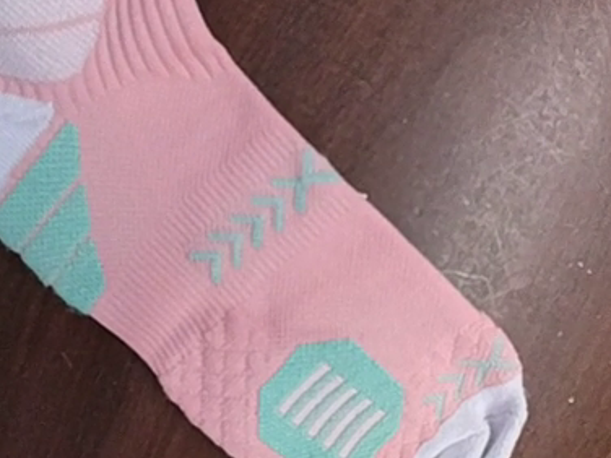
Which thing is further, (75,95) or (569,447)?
(569,447)

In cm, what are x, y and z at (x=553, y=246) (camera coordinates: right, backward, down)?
(9.4, -19.4, 0.6)

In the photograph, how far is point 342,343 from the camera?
17.3 centimetres

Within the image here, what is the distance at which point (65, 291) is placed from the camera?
0.16 meters

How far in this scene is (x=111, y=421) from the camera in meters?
0.17

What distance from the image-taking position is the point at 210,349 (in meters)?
0.17

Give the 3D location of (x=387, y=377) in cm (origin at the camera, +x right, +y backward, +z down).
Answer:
(2.7, -17.7, 5.0)

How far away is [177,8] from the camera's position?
0.482 feet

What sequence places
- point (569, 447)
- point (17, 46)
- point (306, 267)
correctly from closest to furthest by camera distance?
point (17, 46) < point (306, 267) < point (569, 447)

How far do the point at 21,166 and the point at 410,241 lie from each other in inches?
4.97

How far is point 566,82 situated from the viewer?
0.613 ft

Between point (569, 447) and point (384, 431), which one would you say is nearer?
point (384, 431)

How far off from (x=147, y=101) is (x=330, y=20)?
0.06m

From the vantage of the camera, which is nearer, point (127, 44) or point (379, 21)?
point (127, 44)

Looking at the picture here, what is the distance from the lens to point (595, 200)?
0.20m

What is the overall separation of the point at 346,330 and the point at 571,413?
4.52 inches

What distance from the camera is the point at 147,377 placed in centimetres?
17.3

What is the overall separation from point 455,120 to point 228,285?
9.4 centimetres

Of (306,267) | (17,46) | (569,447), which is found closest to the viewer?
(17,46)

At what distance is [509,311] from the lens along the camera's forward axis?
0.19 m

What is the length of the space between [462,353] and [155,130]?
0.12 m

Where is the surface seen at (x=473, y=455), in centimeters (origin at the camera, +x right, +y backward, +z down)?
(6.1, -18.2, 8.3)

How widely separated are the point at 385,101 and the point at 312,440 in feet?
0.38
